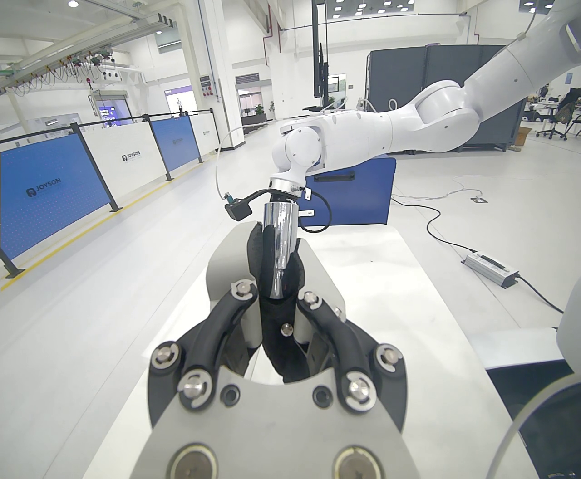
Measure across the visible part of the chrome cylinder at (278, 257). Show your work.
Actual size ≈ 5.6 cm
Edges: (276, 298), (281, 201)
Size in pixels = √((281 - 276)² + (298 - 201)²) = 97 px
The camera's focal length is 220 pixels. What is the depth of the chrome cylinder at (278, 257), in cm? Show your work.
Distance from the camera = focal length · actual size / size in pixels = 220 · 5.6 / 97 = 12.7 cm
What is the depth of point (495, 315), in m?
1.060
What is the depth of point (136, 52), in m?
5.718
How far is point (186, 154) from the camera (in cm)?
484.3
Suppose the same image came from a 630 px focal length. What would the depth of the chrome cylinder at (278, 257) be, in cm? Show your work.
Distance from the camera = focal length · actual size / size in pixels = 630 · 5.6 / 97 = 36.4 cm
